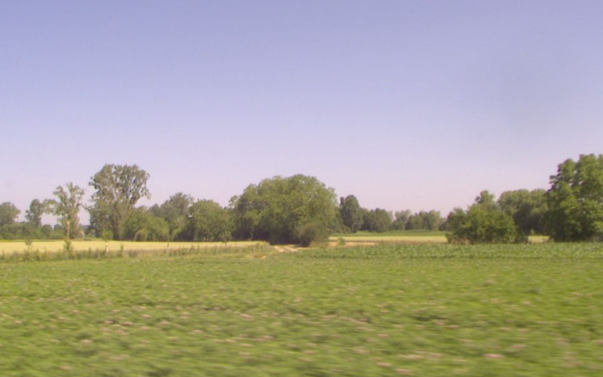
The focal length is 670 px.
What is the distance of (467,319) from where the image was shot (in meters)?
15.5

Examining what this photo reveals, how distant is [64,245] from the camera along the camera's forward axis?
7190cm

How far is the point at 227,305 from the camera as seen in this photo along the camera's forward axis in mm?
18106

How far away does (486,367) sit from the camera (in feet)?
28.1

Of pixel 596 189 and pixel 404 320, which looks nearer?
pixel 404 320

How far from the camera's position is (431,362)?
29.1 feet

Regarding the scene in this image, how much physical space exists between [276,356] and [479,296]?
1174cm

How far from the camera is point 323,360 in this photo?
8.73 m

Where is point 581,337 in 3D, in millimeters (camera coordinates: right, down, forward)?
(4970, 2586, 12485)

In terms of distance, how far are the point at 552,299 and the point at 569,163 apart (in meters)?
66.9

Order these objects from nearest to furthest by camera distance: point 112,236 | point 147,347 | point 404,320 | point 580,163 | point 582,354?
point 147,347, point 582,354, point 404,320, point 112,236, point 580,163

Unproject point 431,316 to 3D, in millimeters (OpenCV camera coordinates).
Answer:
(3000, 2903, 15978)

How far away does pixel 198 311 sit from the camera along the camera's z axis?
16214mm

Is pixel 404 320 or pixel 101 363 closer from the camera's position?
pixel 101 363

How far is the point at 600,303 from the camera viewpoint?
17.9 meters

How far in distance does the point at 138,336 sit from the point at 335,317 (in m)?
5.35

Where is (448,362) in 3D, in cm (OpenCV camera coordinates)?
(204, 237, 958)

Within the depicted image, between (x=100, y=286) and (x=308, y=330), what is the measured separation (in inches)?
532

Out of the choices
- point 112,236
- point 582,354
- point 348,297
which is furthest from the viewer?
point 112,236

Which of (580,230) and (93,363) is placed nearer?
(93,363)

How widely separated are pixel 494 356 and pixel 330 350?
238cm

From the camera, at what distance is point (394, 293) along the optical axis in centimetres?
2175

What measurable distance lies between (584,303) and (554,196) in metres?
67.4
